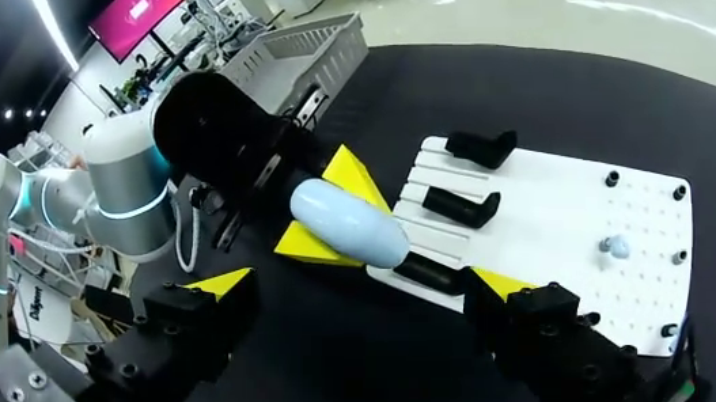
- width (the pale blue earbud case): 23 millimetres.
- physical length of the pale blue earbud case: 54 millimetres.
- the pale blue earbud case depth estimate: 107 millimetres.
